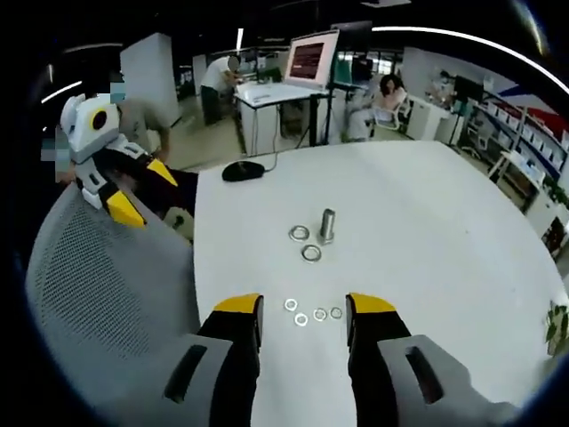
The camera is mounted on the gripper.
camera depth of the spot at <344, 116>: 201.2 centimetres
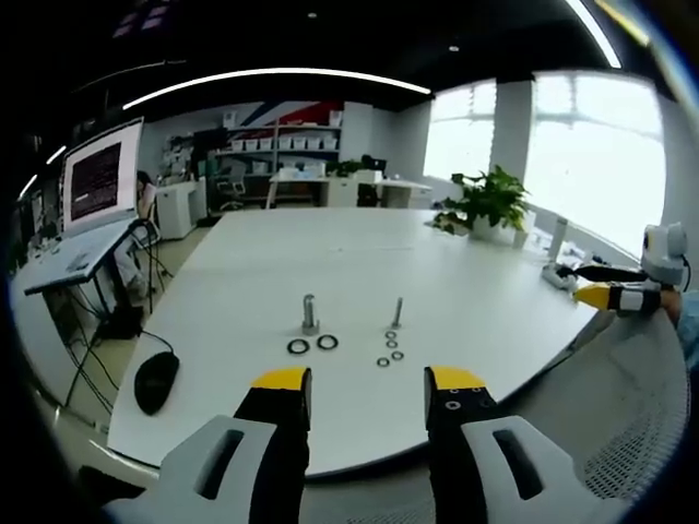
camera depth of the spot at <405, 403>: 26.4 centimetres
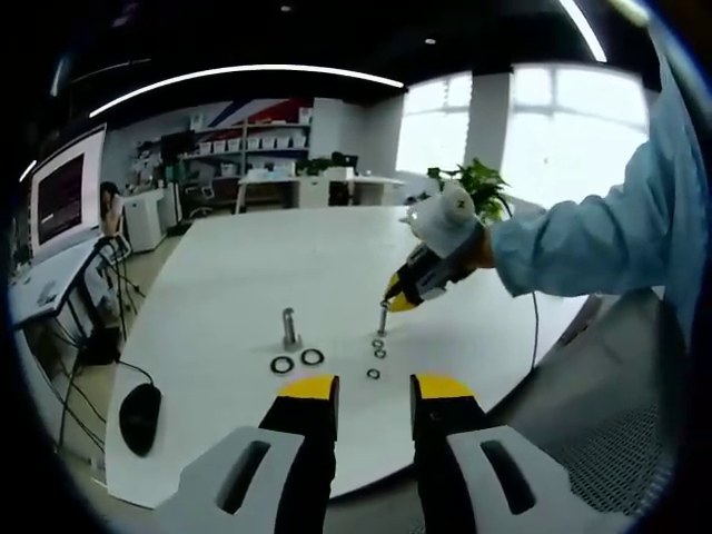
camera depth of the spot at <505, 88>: 183.4 centimetres
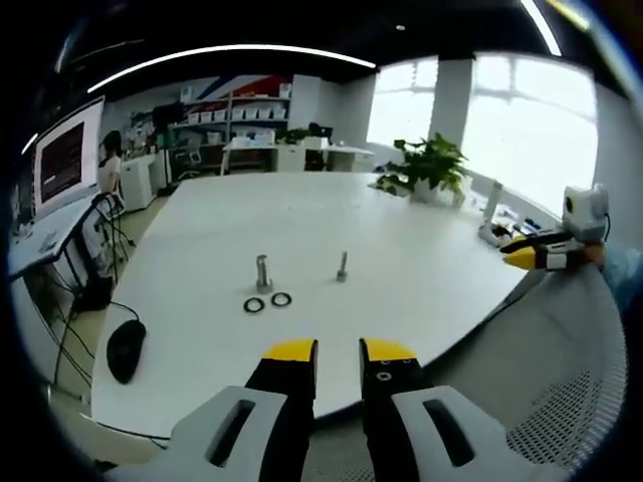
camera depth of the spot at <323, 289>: 38.2 centimetres
